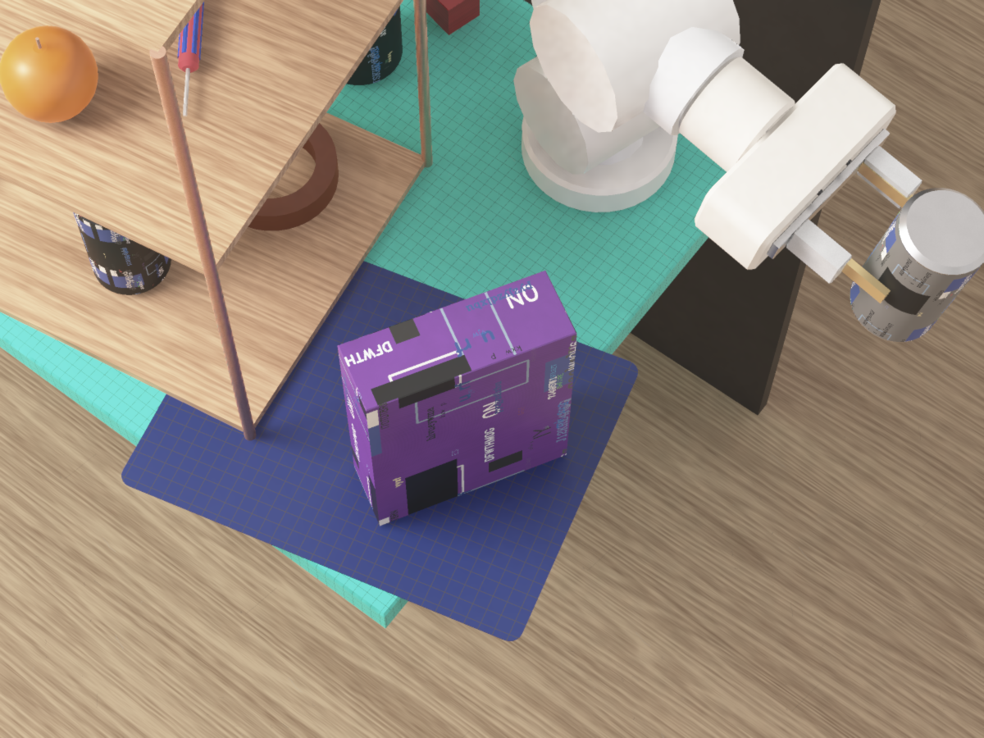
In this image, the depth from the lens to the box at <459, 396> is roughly 4.8ft.
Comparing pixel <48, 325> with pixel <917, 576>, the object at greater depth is pixel <917, 576>.
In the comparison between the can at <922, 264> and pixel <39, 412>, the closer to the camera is the can at <922, 264>.
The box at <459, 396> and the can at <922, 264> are 1.1ft apart.
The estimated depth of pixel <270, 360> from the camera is 5.4ft.
